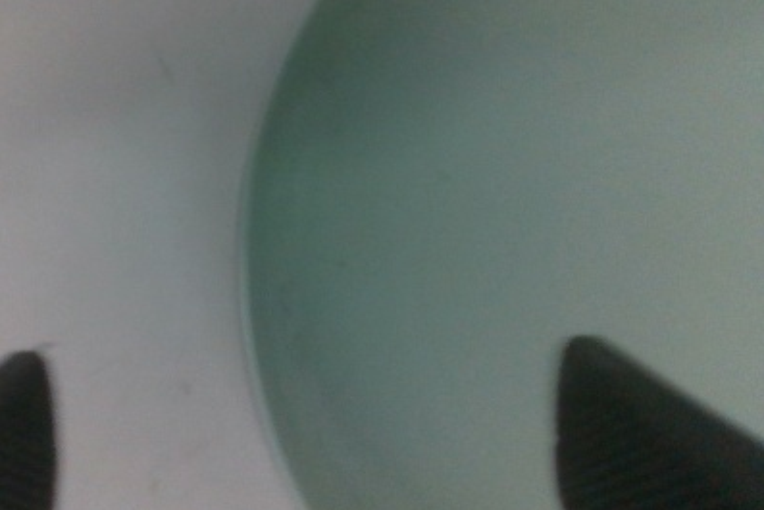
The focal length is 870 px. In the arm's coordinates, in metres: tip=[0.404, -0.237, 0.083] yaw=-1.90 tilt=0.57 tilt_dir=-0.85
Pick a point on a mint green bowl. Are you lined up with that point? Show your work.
Mint green bowl: at (574, 147)
Spot straight below the gripper: (204, 379)
Error right in the image: about 0.085 m
Error up in the image: about 0.048 m
Image right, in the arm's axes = (cos(yaw), sin(yaw)) = (cos(-1.90), sin(-1.90)) = (-0.323, -0.946)
Image up, in the arm's axes = (-sin(yaw), cos(yaw)) = (0.946, -0.323)
Move = error right * image right + error up * image up = 0.085 * (-0.323, -0.946) + 0.048 * (0.946, -0.323) = (0.018, -0.096) m
Target = tip + move = (0.404, -0.237) + (0.018, -0.096) = (0.422, -0.333) m
Length of the move = sqrt(0.018^2 + (-0.096)^2) = 0.098 m
Lined up (within 0.02 m)? 0.098 >= 0.02, so no
